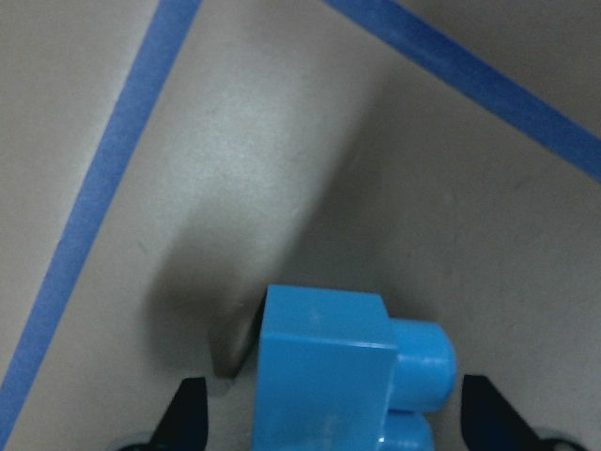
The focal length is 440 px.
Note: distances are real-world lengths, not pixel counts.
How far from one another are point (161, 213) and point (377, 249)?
0.07 metres

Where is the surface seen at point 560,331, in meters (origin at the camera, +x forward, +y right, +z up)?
(0.150, 0.089, -0.036)

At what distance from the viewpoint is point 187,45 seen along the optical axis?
0.12 m

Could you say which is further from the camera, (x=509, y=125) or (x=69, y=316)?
(x=69, y=316)

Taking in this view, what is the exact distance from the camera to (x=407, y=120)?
0.13 m

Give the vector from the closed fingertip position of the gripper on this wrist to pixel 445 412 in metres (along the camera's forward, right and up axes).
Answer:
(0.001, 0.040, -0.011)

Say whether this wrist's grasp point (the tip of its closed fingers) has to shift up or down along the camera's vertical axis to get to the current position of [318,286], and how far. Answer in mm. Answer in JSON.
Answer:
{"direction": "up", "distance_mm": 38}

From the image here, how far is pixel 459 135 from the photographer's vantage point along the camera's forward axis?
0.13m

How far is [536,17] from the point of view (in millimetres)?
118

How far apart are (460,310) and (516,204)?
0.04m

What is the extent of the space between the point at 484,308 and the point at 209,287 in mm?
92

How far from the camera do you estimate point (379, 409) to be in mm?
122

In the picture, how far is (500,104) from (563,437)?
0.422 ft

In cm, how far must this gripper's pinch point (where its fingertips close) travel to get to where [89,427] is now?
9.5

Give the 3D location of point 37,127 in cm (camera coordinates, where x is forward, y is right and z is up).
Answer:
(12.9, -7.9, 3.0)

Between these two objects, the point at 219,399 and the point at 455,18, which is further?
the point at 219,399

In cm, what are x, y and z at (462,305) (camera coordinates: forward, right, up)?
(14.7, 5.4, -2.6)

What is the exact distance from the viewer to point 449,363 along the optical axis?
12.6 cm

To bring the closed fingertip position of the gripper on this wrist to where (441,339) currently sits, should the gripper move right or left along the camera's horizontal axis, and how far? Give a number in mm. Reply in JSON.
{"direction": "right", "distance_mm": 29}

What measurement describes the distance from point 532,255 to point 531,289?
1.3cm

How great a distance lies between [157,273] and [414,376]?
0.09m

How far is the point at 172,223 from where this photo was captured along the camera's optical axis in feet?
0.45

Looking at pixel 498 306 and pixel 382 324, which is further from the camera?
pixel 498 306

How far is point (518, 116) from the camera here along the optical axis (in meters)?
0.13

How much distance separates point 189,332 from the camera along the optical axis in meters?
0.15
